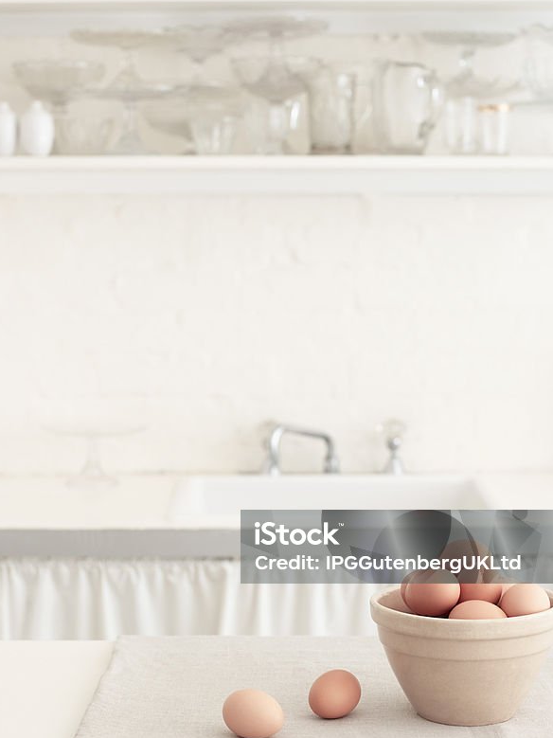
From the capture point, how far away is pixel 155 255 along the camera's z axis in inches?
120

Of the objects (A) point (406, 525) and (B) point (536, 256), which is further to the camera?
(B) point (536, 256)

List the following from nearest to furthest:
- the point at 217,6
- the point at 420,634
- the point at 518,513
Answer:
the point at 420,634, the point at 518,513, the point at 217,6

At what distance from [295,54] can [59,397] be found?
1.07 metres

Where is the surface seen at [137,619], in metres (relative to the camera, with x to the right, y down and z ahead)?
(-0.29, 0.53, 2.46)

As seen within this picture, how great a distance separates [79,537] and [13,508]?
0.26 meters

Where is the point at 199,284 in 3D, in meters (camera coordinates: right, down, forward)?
(-0.20, -0.22, 3.05)

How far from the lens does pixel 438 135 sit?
2.96 metres

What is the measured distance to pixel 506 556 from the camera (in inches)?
50.2

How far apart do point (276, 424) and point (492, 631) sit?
6.10ft

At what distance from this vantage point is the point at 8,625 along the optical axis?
2.47m

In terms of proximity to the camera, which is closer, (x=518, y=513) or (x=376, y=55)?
(x=518, y=513)

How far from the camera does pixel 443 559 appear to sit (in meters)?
1.25

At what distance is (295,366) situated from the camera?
3.07 m

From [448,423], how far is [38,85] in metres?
1.33

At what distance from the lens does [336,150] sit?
2.78 meters

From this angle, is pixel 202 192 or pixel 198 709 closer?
pixel 198 709

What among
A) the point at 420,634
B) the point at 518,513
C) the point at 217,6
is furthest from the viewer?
the point at 217,6

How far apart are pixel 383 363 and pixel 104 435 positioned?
2.45 ft

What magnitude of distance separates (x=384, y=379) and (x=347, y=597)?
77 cm

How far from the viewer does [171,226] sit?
3.04m

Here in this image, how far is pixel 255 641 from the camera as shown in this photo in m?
1.57

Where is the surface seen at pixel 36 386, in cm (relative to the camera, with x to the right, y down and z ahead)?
(-63, 4, 307)
